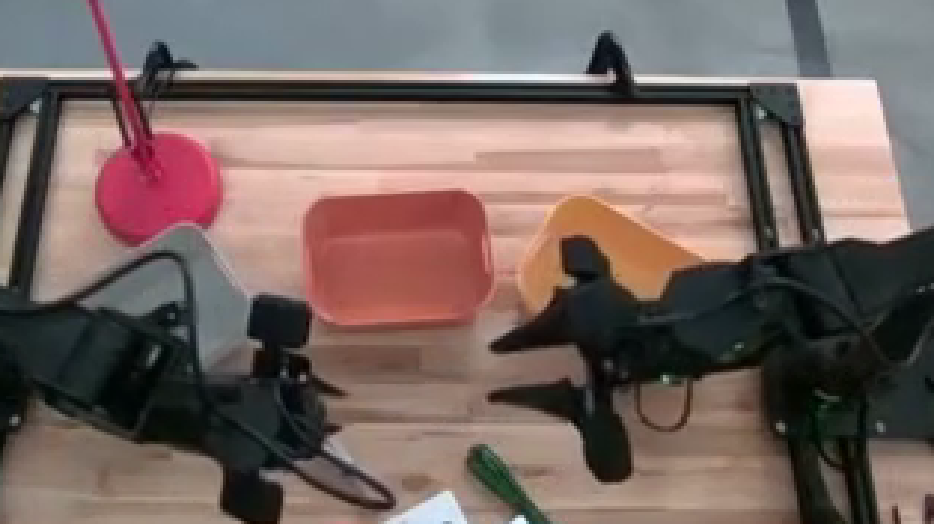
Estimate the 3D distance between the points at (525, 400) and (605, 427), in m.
0.079
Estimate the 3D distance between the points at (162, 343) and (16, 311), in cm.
10.3
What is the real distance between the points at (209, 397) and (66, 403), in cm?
10.4
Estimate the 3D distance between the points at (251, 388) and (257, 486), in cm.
14.5
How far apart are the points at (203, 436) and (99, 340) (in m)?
0.103
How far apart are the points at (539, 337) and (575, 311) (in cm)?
9.2
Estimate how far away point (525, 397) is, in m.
0.727
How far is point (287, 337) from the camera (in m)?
0.768
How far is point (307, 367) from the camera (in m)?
0.787
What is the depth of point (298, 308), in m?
0.770
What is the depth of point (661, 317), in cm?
69.6
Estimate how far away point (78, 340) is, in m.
0.662
